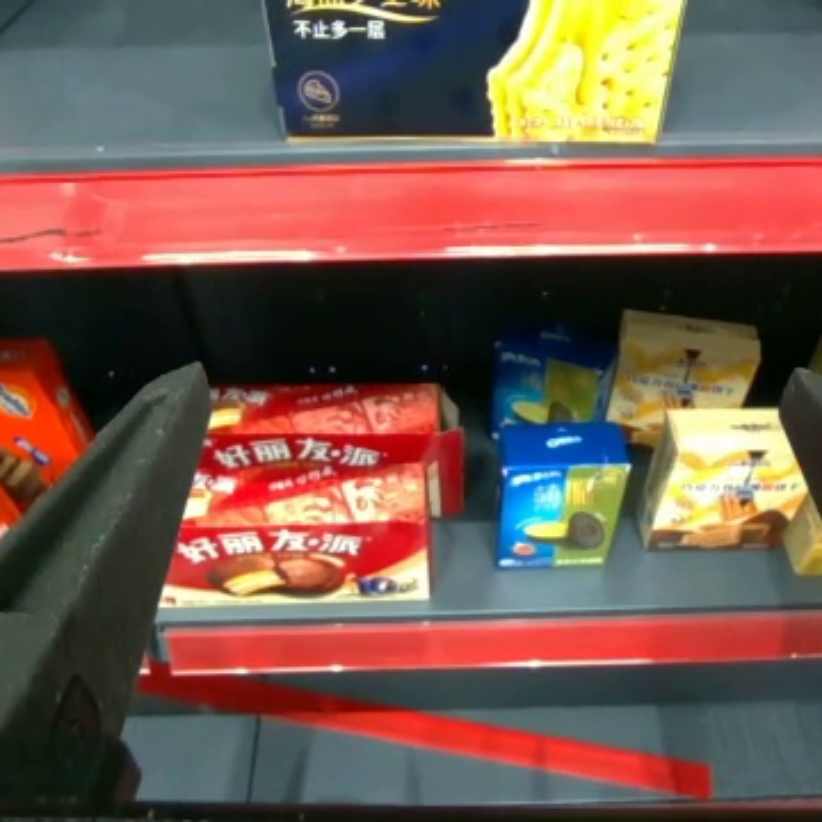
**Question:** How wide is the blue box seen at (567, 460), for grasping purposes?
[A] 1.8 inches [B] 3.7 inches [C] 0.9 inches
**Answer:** [B]

